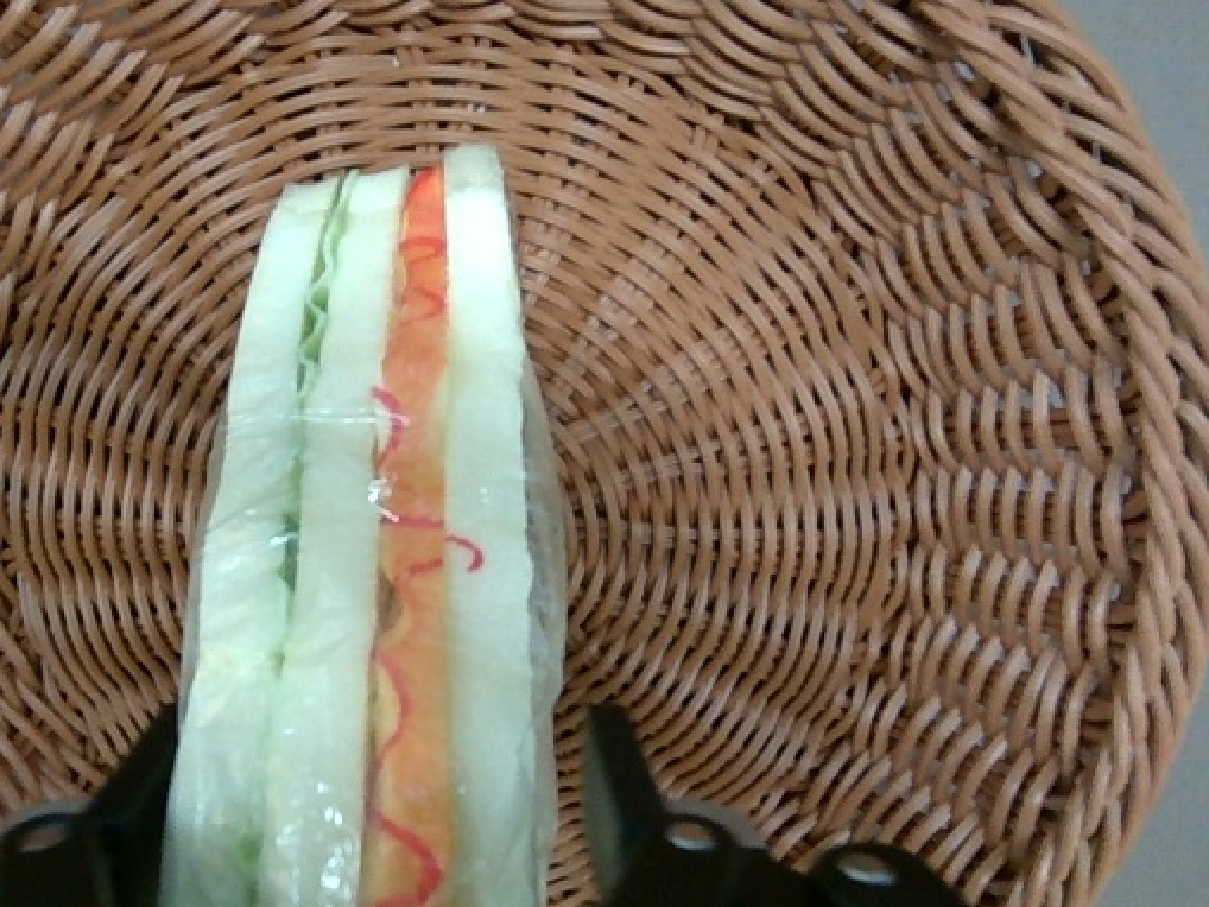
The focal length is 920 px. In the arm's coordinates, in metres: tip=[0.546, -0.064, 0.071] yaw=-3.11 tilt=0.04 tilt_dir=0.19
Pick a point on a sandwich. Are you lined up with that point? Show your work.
Sandwich: pixel (383, 623)
Going straight down, the gripper lands at: (401, 741)
Gap right in the image ≈ 0.002 m
Gap up in the image ≈ 0.036 m
Image right, in the arm's axes = (cos(yaw), sin(yaw)) = (cos(-3.11), sin(-3.11)) = (-1.000, -0.032)
Image up, in the arm's axes = (-sin(yaw), cos(yaw)) = (0.032, -1.000)
Move = gap right × image right + gap up × image up = 0.002 × (-1.000, -0.032) + 0.036 × (0.032, -1.000) = (-0.001, -0.036) m
Goal = tip + move = (0.546, -0.064) + (-0.001, -0.036) = (0.545, -0.100) m
Length of the move = √((-0.001)² + (-0.036)²) = 0.036 m
Lined up (within 0.02 m)? 0.036 ≥ 0.02, so no
